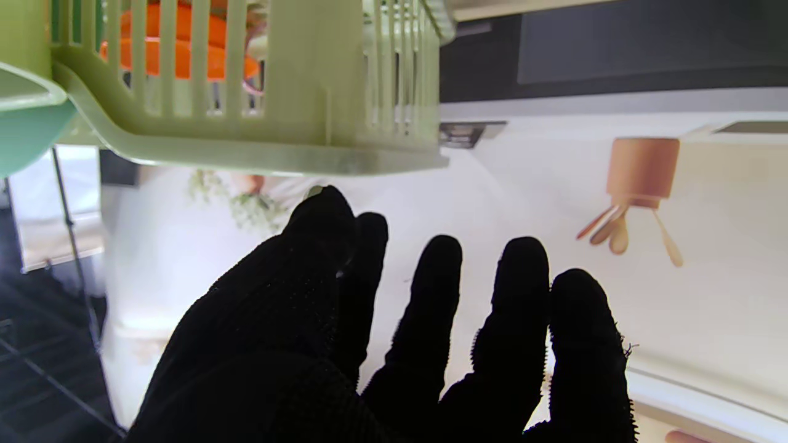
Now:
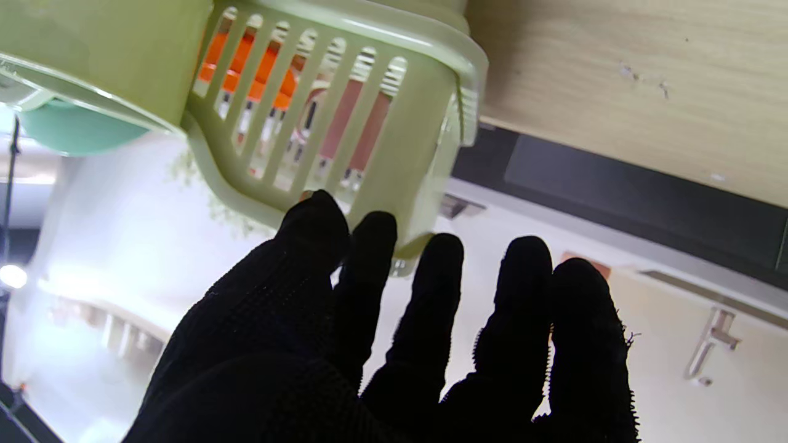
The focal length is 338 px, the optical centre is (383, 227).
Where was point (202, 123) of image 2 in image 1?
[80, 72]
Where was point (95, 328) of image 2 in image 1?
hidden
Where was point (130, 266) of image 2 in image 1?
[184, 294]
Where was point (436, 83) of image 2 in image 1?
out of view
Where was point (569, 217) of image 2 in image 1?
[609, 97]
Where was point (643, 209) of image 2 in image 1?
[704, 52]
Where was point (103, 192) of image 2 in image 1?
[141, 234]
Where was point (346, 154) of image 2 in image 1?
[239, 37]
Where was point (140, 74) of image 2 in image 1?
out of view
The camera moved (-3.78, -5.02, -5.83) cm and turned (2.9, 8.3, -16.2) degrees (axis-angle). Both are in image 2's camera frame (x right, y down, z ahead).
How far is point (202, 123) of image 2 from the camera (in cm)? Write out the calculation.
Same point in image 1: (80, 72)
Lens distortion: small
With the camera's turn undone = (80, 72) rotated by (-2.9, -8.3, 16.2) degrees = (54, -22)
Disparity in x = 54 - 202 = -148 px
Pixels from centre = 54 - 383 = -329 px
Depth = (focal length * move right - pixels from centre * move ahead) / disparity = (338 * (-3.78) - (-329) * (-5.83)) / (-148) = (-1277.64 - 1918.07) / (-148) = -3195.71 / (-148) = 21.6 cm
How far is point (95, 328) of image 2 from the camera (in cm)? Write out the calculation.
Same point in image 1: hidden, so can't triangulate
Depth by eye: about 90.3 cm
